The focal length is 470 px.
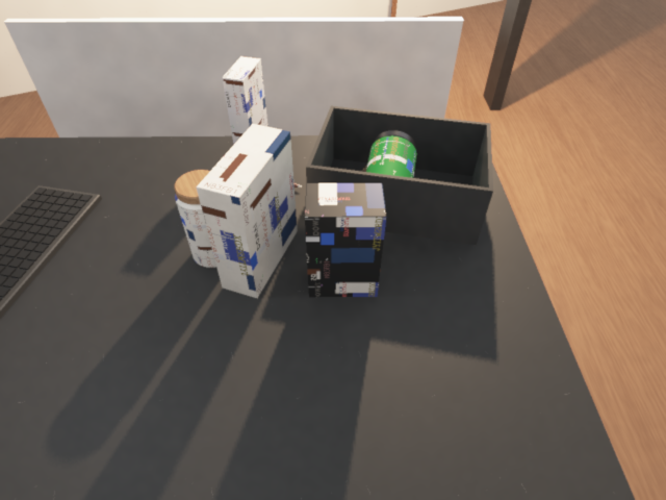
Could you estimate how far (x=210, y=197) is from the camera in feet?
1.997

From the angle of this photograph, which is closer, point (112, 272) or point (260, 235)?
point (260, 235)

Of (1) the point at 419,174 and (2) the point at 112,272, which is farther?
(1) the point at 419,174

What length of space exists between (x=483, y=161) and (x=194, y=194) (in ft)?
1.637

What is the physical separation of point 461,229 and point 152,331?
0.519 meters

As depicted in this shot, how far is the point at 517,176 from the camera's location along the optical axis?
2355 mm

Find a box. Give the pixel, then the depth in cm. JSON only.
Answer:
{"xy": [344, 239], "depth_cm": 64.7}

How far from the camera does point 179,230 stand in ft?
2.763

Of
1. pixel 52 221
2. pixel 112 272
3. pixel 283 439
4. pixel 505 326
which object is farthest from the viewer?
pixel 52 221

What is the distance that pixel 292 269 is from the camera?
0.780m

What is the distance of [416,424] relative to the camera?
1.968 feet

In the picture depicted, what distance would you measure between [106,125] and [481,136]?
1.107 metres

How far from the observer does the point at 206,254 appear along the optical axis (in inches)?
29.62

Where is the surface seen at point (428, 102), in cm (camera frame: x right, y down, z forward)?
(27.9, -43.1, 138.4)

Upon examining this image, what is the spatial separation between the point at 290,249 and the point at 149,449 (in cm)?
37.1

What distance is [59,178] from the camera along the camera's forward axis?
94.4 cm

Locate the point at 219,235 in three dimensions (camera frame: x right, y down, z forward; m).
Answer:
(-0.159, -0.020, 0.660)

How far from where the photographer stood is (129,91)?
4.399 ft
